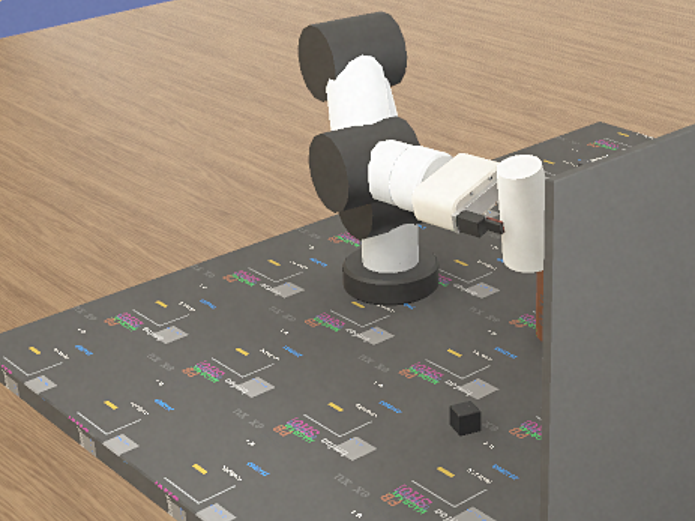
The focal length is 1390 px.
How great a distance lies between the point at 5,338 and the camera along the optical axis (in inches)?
67.48

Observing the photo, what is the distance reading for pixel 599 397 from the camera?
0.966 m

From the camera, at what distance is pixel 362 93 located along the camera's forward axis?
1.656m

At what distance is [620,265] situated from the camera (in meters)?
0.935

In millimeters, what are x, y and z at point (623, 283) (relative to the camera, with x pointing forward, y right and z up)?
(943, 189, -15)

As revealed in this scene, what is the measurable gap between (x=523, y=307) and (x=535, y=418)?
0.875 feet

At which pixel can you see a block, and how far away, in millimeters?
[466,418], 1449 millimeters

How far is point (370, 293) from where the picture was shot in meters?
1.741

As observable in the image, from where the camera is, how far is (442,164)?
1561mm

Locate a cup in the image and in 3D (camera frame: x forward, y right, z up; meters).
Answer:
(523,212), at (1.457, 0.185, 0.051)

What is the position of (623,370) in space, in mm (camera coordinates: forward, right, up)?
(974, 195, -78)

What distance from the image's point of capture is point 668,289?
979mm

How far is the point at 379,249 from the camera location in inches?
68.51
